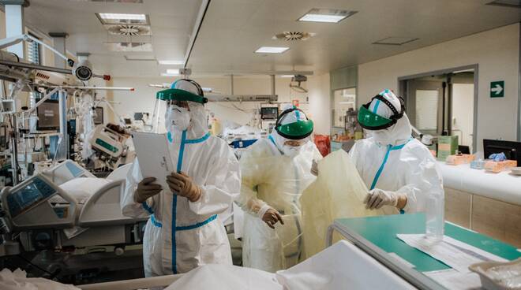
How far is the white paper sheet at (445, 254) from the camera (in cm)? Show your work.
Opposite edges: (397, 234), (507, 260)
True size ~ 29.9 cm
Apparent size = sqrt((507 - 397)**2 + (260 - 234)**2) = 113 px
Focal length ~ 340 px
Distance = focal length * true size / apparent size = 340 * 29.9 / 113 = 90.0 cm
